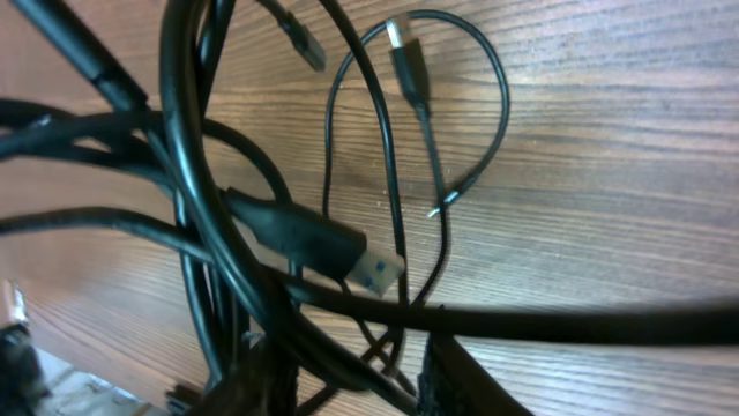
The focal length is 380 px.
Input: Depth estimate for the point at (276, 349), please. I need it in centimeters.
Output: 7.5 cm
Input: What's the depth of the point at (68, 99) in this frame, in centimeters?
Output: 45.6 cm
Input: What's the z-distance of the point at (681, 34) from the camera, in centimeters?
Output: 19.5 cm
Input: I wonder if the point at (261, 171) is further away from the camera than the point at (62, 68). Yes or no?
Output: no
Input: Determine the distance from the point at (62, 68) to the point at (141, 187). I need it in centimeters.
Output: 17.9 cm
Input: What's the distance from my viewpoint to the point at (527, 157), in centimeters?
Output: 24.2 cm
